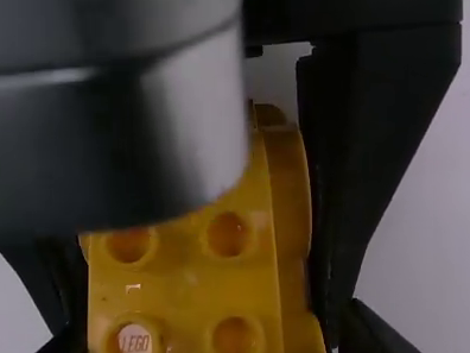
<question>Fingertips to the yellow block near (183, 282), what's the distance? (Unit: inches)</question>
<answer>My estimate: 0.7 in.</answer>
